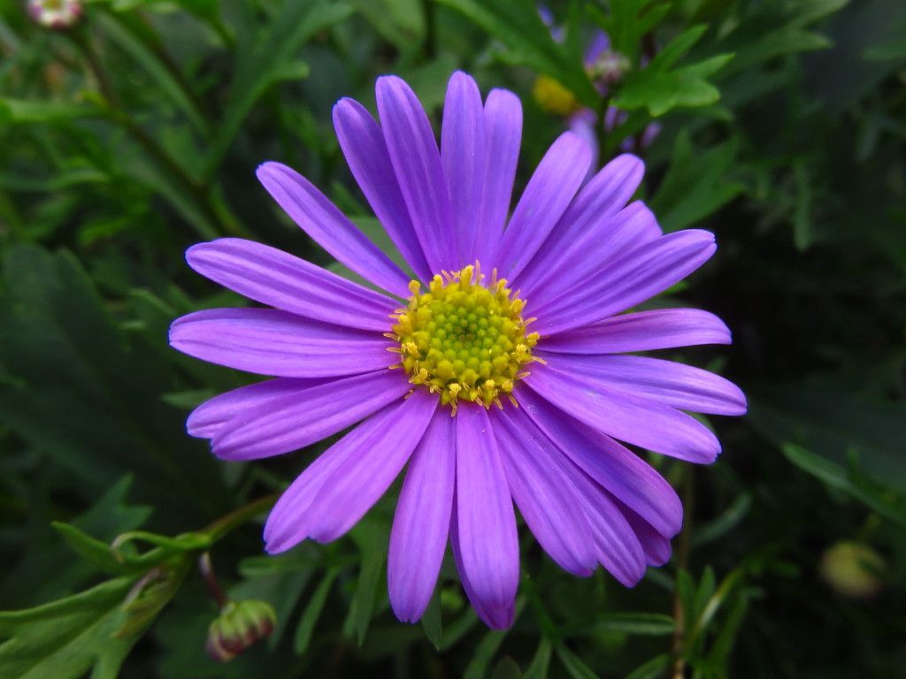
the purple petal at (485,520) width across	0.003 m
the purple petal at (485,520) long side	0.013 m
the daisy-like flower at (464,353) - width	0.033 m
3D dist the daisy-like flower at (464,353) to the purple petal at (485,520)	0.015 m
